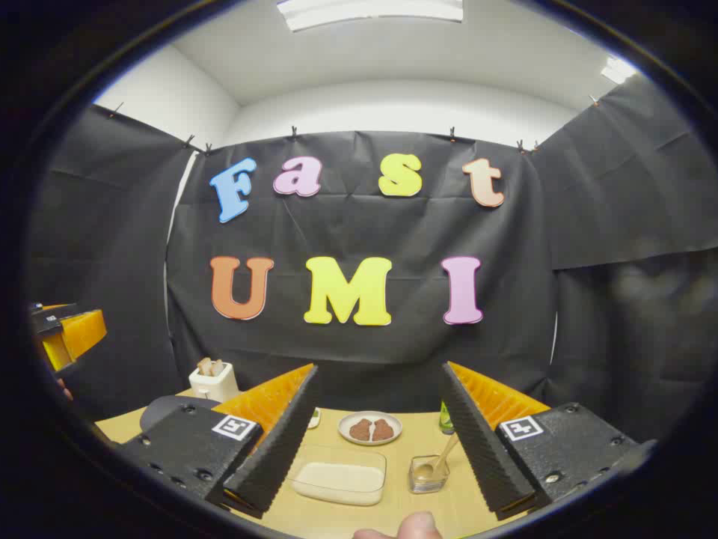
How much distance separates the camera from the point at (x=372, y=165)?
Roughly 1066mm.
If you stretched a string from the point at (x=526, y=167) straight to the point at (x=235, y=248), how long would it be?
Roughly 1581mm.
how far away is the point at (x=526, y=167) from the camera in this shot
Roughly 992mm.
